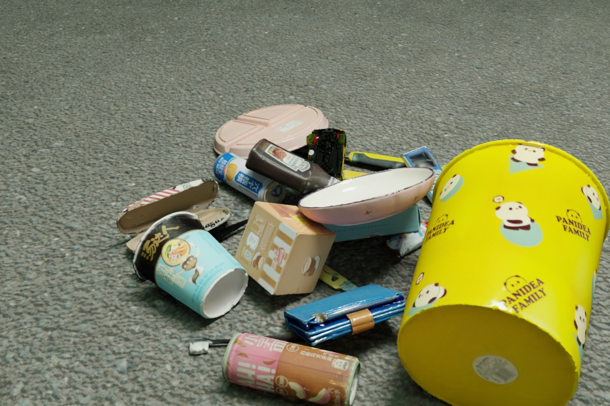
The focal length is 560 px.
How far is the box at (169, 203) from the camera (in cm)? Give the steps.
Edge pixels: (116, 222), (218, 193)
Real size: about 16.0 cm
Size in the image = sqrt((218 - 116)^2 + (222 - 193)^2) = 106 px
Distance from the camera = focal length * real size / size in the image = 560 * 16.0 / 106 = 84.5 cm
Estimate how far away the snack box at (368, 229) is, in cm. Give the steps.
Edge pixels: (335, 236), (420, 217)
Real size: about 13.5 cm
Size in the image = sqrt((420 - 335)^2 + (236 - 217)^2) = 87 px
Distance from the camera = focal length * real size / size in the image = 560 * 13.5 / 87 = 86.9 cm
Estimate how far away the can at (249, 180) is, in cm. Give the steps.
Edge pixels: (216, 160), (283, 199)
Real size: about 13.3 cm
Size in the image = sqrt((283 - 216)^2 + (199 - 160)^2) = 78 px
Distance from the camera = focal length * real size / size in the image = 560 * 13.3 / 78 = 95.5 cm
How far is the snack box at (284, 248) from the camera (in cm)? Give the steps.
Edge pixels: (297, 206), (263, 288)
Real size: about 12.0 cm
Size in the image = sqrt((297 - 263)^2 + (288 - 206)^2) = 89 px
Distance from the camera = focal length * real size / size in the image = 560 * 12.0 / 89 = 75.5 cm
